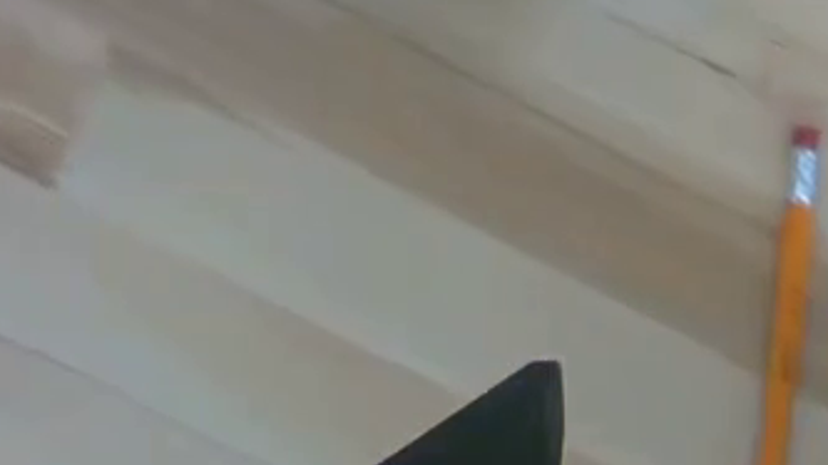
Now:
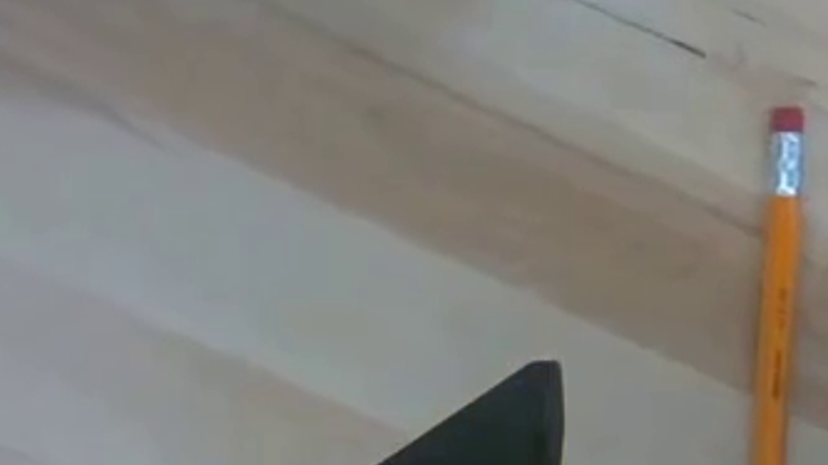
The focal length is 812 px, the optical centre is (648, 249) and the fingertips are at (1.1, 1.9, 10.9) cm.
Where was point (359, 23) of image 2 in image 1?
[436, 35]
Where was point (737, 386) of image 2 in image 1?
[750, 368]
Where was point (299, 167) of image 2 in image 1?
[379, 158]
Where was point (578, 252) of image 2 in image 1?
[615, 243]
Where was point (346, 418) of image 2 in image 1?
[402, 376]
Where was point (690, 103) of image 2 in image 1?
[720, 117]
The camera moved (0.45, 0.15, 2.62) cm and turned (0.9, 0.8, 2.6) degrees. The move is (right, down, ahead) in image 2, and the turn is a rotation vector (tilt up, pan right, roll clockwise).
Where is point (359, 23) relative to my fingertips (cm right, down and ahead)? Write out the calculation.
In image 1: (436, 35)
Lens distortion: small
With the camera's turn undone = (436, 35) rotated by (-0.9, -0.8, -2.6) degrees = (415, 58)
Shift in x = 415 - 359 = 56 px
Pixels from centre = 415 - 648 = -233 px
Depth = (focal length · move right - pixels from centre · move ahead) / shift = (812 · 0.45 - (-233) · 2.62) / 56 = (365.4 - (-610.46)) / 56 = 975.86 / 56 = 17.4 cm
Right of the camera = (x - centre x) · depth / focal length = (359 - 648) · 17.4 / 812 = -6.2 cm
Down from the camera = (y - centre y) · depth / focal length = (23 - 249) · 17.4 / 812 = -4.8 cm
From the fingertips = (right, down, depth) - fingertips = (-6.2, -4.8, 17.4) - (1.1, 1.9, 10.9) = (-7.3, -6.7, 6.5) cm
Would closing now pinch that exact spot? no
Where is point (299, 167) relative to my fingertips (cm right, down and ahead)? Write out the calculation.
In image 1: (379, 158)
Lens distortion: small
With the camera's turn undone = (379, 158) rotated by (-0.9, -0.8, -2.6) degrees = (363, 183)
Shift in x = 363 - 299 = 64 px
Pixels from centre = 363 - 648 = -285 px
Depth = (focal length · move right - pixels from centre · move ahead) / shift = (812 · 0.45 - (-285) · 2.62) / 64 = (365.4 - (-746.7)) / 64 = 1112.1 / 64 = 17.4 cm
Right of the camera = (x - centre x) · depth / focal length = (299 - 648) · 17.4 / 812 = -7.5 cm
Down from the camera = (y - centre y) · depth / focal length = (167 - 249) · 17.4 / 812 = -1.8 cm
From the fingertips = (right, down, depth) - fingertips = (-7.5, -1.8, 17.4) - (1.1, 1.9, 10.9) = (-8.6, -3.7, 6.5) cm
Would closing now pinch that exact spot? no
